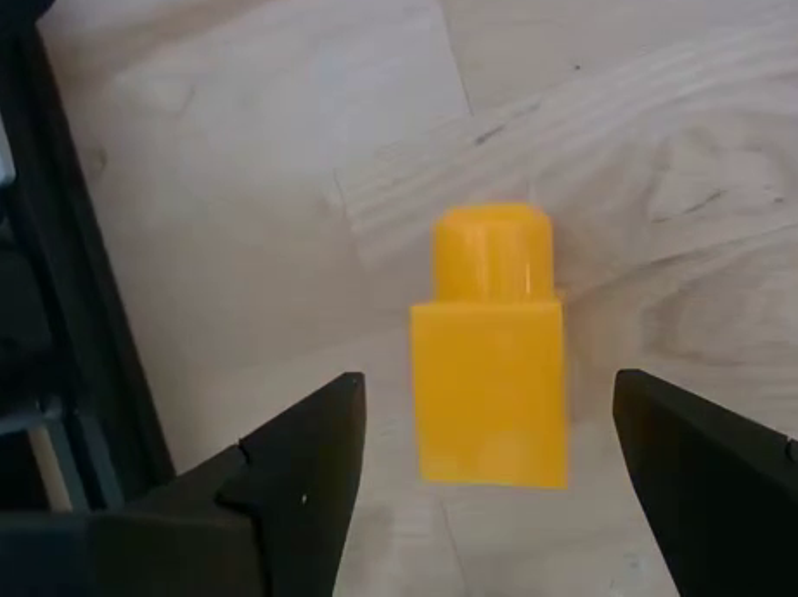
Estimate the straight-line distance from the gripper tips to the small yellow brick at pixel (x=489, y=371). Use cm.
1.1

